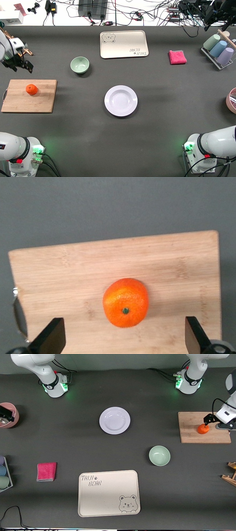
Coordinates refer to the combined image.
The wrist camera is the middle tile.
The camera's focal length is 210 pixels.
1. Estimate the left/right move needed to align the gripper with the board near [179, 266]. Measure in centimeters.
7.4 right
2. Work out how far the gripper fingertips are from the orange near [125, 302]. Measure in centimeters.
11.6
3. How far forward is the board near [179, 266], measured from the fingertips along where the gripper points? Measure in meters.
0.159
